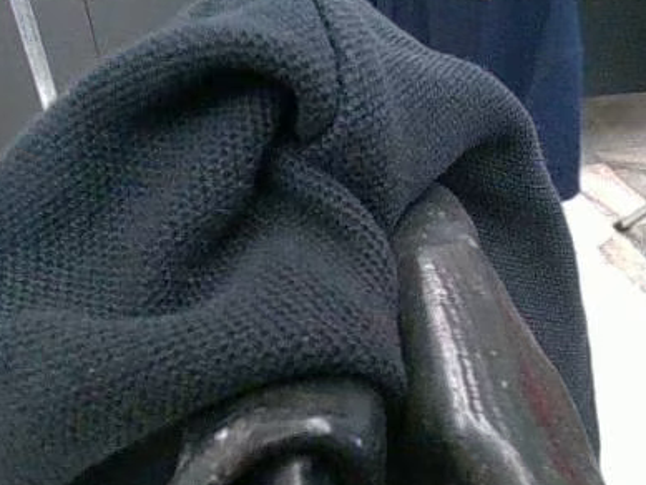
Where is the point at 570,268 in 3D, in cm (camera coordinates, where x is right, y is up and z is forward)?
(4.1, -0.4, 11.1)

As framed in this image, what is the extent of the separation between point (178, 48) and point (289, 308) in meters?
0.03

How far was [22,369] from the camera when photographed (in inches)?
2.36

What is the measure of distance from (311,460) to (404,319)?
0.02 m

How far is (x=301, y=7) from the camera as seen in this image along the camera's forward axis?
0.224ft

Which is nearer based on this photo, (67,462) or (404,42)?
(67,462)

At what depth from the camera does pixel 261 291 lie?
0.196 feet

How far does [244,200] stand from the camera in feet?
0.21

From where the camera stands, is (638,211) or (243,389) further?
(638,211)

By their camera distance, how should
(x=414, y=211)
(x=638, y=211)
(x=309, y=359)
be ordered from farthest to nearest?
(x=638, y=211), (x=414, y=211), (x=309, y=359)

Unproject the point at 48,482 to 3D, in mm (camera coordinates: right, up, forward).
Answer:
(-26, -23, 63)

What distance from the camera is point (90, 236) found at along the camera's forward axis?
6.4 cm

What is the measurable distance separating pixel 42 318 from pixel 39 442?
0.45 inches

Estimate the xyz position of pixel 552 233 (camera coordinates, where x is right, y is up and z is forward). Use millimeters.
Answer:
(37, 1, 108)

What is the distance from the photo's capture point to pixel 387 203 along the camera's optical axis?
6.8 centimetres

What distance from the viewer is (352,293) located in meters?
0.06

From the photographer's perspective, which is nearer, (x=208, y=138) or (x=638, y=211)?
(x=208, y=138)

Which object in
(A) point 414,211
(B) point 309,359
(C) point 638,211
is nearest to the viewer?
(B) point 309,359

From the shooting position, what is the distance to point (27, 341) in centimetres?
6.1

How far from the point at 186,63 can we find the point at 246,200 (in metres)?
0.01

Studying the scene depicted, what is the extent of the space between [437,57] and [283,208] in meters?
0.03

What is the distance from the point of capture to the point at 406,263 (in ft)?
0.23

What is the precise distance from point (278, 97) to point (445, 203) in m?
0.03
